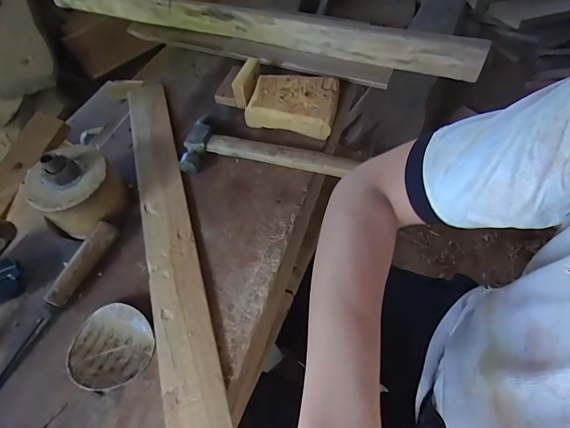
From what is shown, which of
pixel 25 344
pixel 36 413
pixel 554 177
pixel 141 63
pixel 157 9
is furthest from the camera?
pixel 141 63

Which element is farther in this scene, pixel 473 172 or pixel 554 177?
pixel 473 172

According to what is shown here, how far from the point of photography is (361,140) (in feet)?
4.927

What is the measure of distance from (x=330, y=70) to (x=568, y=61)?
5.131ft

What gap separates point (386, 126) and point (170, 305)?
1.320 metres

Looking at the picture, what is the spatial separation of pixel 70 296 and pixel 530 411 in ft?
1.558

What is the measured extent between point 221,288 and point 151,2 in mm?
602

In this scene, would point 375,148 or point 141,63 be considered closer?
point 375,148

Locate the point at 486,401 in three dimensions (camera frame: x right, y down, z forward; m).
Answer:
(0.194, 0.179, 0.338)

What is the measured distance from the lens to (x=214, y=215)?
1.590 feet

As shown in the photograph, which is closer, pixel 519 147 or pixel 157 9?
pixel 519 147

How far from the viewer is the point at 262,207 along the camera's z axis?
1.595 feet

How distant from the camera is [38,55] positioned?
60.08 inches

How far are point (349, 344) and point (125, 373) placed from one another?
262 mm

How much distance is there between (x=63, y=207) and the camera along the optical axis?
41.8 cm

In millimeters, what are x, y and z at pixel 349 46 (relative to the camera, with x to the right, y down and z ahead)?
(111, -289, 592)

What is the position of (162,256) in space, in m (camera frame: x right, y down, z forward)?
(-0.154, 0.053, 0.446)

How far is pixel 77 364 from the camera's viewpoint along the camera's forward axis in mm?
389

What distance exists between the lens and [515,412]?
29.5 centimetres

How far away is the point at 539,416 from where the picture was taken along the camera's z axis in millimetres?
270

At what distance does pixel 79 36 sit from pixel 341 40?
149.2cm

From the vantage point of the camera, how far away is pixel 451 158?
0.284 metres

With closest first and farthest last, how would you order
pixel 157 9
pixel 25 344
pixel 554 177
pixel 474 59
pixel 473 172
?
pixel 554 177 → pixel 473 172 → pixel 25 344 → pixel 474 59 → pixel 157 9
